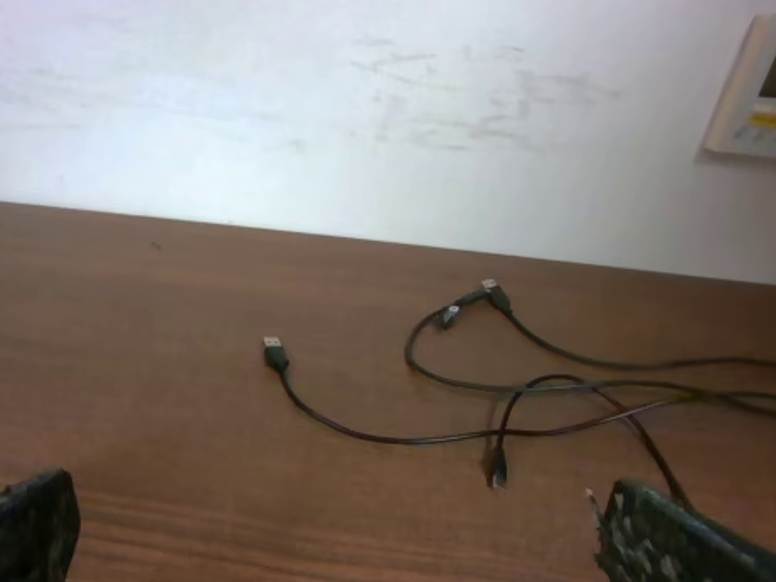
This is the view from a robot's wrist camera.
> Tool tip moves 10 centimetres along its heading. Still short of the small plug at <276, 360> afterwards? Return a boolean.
True
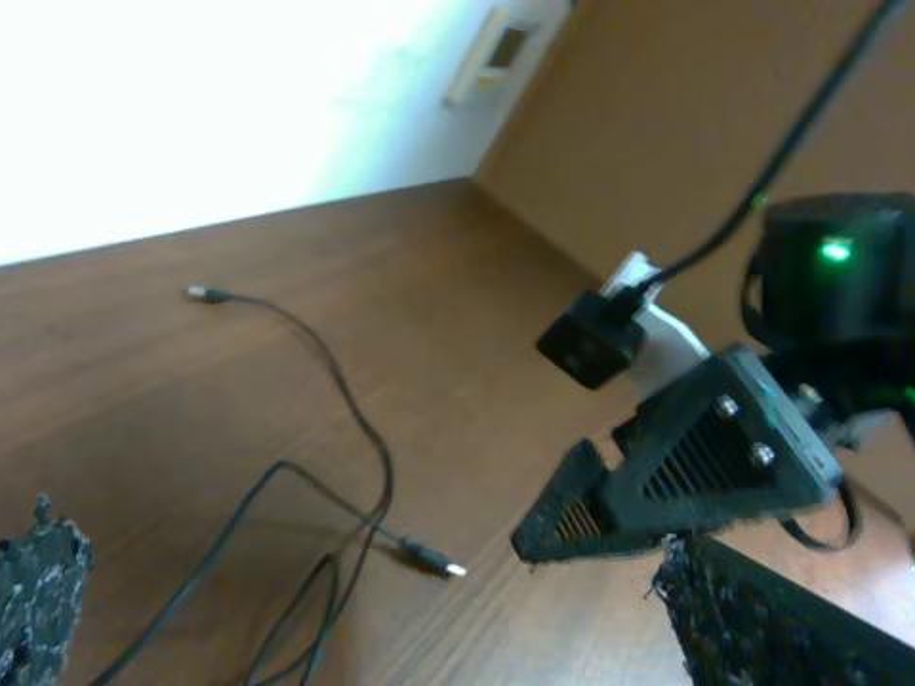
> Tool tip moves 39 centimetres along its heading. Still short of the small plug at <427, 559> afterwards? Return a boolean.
False
